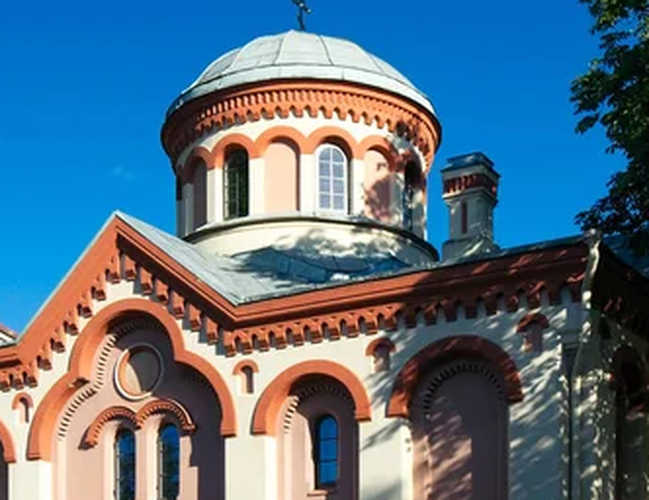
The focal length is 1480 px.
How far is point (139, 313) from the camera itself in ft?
85.7

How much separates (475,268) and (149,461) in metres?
7.10

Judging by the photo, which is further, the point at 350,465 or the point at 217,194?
the point at 217,194

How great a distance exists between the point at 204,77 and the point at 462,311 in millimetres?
12162

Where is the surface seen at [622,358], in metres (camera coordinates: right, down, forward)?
(4.59, 1.67, 22.83)

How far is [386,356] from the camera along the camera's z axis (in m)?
23.4

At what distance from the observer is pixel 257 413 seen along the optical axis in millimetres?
24363

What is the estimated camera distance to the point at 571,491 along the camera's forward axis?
21440 mm

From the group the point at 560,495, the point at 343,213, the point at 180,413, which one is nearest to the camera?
the point at 560,495

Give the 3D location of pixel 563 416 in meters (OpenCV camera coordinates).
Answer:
(3.50, 2.44, 21.68)

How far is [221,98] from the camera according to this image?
31.7 meters

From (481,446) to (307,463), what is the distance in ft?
10.3

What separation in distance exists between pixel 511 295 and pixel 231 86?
11130mm

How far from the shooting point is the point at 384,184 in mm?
31667

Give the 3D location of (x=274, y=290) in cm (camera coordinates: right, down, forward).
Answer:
(-89, 72, 2657)

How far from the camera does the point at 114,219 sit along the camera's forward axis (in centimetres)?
2658

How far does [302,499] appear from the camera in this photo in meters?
24.2

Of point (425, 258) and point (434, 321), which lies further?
point (425, 258)

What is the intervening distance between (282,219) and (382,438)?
26.4 feet

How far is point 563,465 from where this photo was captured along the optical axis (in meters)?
21.5

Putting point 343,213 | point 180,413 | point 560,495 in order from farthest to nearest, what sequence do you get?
1. point 343,213
2. point 180,413
3. point 560,495

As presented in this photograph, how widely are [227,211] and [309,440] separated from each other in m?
8.28

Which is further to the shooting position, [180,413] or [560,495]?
[180,413]
